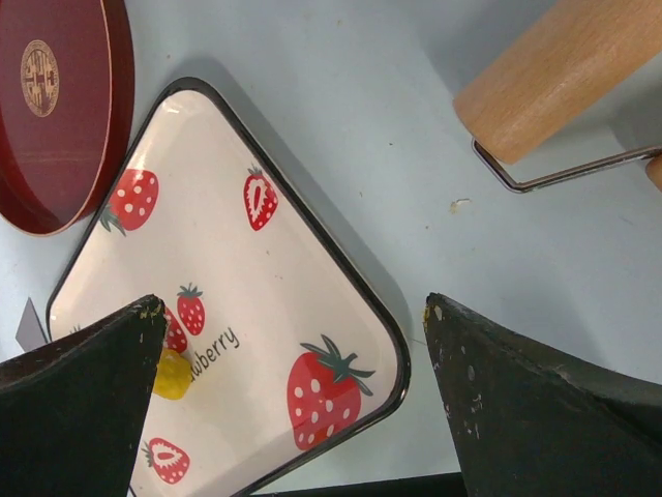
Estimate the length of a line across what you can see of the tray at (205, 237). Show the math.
Real span: about 26.5 cm
Opposite edges: (106, 202), (306, 460)
Span in pixels = sqrt((306 - 106)^2 + (460 - 202)^2) = 326 px
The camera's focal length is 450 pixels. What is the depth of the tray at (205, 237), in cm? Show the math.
Distance = focal length * real span / span in pixels = 450 * 26.5 / 326 = 36.6 cm
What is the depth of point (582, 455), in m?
0.07
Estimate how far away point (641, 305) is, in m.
0.20
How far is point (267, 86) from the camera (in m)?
0.28
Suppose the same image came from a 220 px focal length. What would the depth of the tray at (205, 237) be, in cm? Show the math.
Distance = focal length * real span / span in pixels = 220 * 26.5 / 326 = 17.9 cm
